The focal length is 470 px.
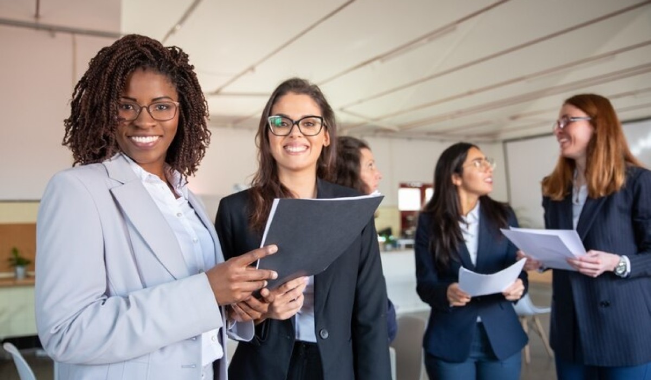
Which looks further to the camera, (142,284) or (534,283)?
(534,283)

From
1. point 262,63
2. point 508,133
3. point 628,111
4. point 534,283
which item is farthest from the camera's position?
point 508,133

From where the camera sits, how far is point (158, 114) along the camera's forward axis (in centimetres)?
119

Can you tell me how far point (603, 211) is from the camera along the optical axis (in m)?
2.11

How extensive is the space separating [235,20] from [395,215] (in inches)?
360

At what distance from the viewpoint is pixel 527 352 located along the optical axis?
4.67 metres

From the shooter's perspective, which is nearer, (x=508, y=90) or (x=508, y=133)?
(x=508, y=90)

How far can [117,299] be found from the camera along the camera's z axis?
970 millimetres

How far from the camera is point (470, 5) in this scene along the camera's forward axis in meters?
6.32

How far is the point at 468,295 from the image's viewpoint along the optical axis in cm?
209

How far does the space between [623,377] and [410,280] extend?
5.06 meters

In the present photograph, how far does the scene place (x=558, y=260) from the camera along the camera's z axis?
211 cm

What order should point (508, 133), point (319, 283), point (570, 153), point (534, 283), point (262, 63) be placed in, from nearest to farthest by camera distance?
point (319, 283) → point (570, 153) → point (262, 63) → point (534, 283) → point (508, 133)

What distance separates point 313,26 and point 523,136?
1058 centimetres

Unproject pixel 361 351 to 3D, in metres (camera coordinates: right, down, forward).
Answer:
(0.12, 0.54, 1.58)

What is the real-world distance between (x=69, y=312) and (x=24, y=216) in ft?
17.8

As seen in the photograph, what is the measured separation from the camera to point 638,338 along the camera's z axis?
1967mm

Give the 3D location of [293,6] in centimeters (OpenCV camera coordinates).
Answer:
(-42, -241, 616)

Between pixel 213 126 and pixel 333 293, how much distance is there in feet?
35.3

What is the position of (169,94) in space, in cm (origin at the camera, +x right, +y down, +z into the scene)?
(-41, -25, 122)

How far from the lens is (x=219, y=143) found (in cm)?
1178

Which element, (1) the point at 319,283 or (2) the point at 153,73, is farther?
(1) the point at 319,283

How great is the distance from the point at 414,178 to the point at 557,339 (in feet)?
41.4
